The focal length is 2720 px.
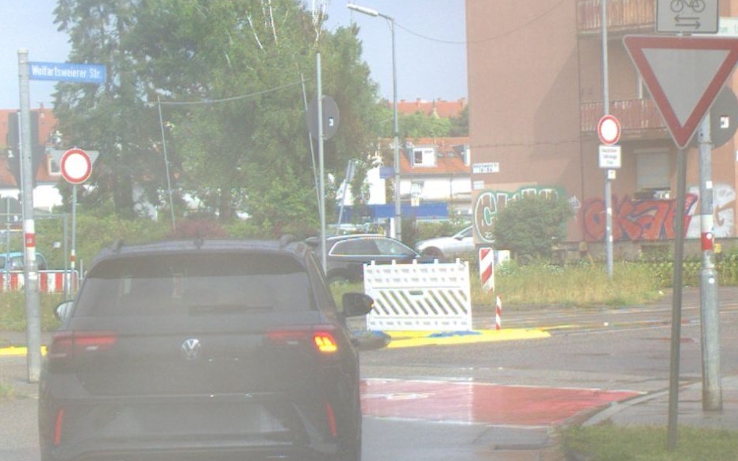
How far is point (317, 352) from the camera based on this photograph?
14.2 meters

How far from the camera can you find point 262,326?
46.7 feet

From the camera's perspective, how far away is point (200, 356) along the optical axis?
559 inches

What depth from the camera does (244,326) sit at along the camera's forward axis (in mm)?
14253

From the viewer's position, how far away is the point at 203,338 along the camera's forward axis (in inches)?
561

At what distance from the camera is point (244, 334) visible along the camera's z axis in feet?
46.8

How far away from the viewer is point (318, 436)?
46.8 feet

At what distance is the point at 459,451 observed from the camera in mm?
14288
